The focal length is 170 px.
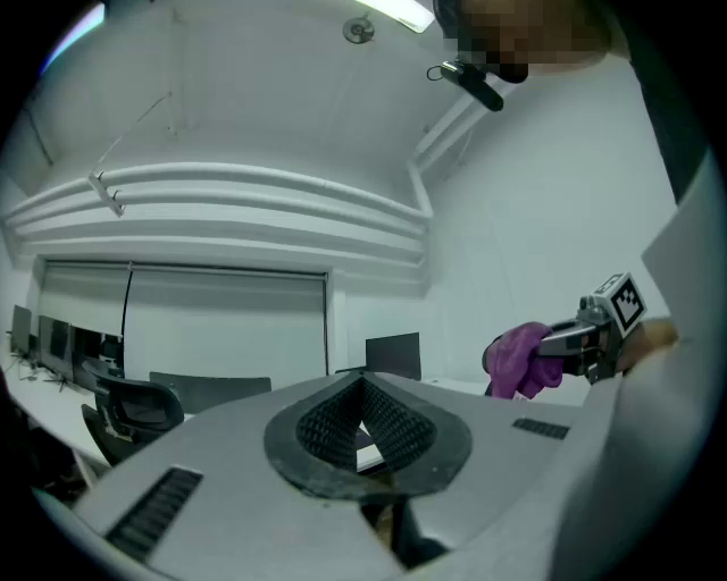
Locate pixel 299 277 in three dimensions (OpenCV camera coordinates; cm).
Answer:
(-53.4, -9.5, 139.4)

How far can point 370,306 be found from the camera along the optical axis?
1.459 meters

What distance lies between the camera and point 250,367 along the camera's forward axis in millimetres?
1065

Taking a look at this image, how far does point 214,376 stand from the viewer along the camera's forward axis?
92.0 cm

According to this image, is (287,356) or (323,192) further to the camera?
(287,356)

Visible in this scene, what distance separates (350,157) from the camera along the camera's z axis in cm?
180.2

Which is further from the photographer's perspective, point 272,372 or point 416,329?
point 416,329

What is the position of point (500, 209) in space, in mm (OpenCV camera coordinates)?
(1223, -706, 1195)

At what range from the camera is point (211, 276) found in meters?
1.080

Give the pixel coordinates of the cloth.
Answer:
(517, 358)

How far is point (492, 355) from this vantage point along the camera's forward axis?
0.247 meters

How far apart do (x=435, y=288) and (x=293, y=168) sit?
1.881 m

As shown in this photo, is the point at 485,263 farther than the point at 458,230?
No

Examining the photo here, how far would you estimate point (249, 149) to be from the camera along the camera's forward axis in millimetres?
1184

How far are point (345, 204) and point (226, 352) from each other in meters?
1.538

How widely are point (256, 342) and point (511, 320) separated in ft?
6.448

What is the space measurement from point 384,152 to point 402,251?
4.519ft

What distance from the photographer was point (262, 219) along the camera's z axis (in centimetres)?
107.6
